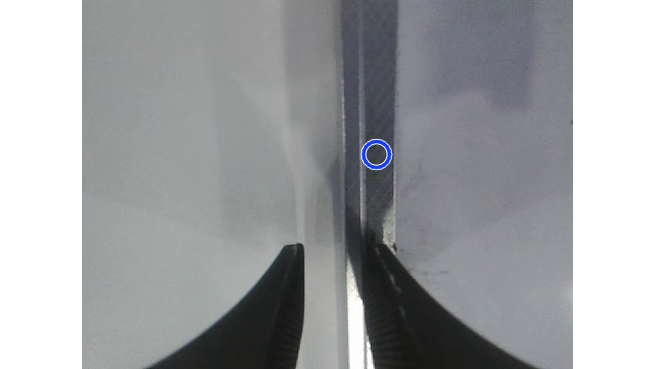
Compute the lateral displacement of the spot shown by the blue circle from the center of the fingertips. right by 1.2 centimetres
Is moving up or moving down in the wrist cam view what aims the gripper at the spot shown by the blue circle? up
